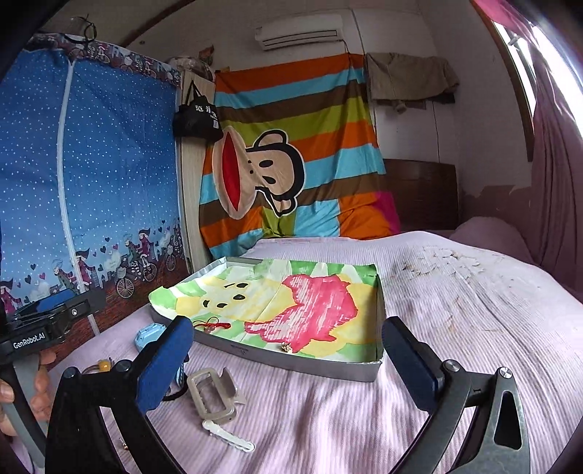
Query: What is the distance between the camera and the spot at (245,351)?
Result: The depth of the spot at (245,351) is 25.1 cm.
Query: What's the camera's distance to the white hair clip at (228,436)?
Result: The white hair clip at (228,436) is at a depth of 16.1 cm.
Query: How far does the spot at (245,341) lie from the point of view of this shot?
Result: Measured from the camera, the spot at (245,341) is 29.3 cm away.
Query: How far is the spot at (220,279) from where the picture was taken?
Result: Along the camera's viewing axis, the spot at (220,279) is 47.6 cm out.
